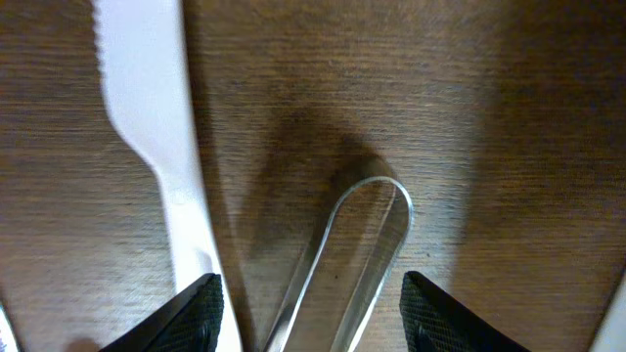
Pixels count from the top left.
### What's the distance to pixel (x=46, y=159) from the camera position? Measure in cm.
9.3cm

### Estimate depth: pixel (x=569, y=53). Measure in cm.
8.4cm

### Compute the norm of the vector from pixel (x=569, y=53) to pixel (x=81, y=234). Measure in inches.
6.0in

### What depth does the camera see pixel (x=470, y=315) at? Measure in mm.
66mm

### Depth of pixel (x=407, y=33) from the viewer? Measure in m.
0.082m

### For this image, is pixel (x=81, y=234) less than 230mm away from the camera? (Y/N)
Y

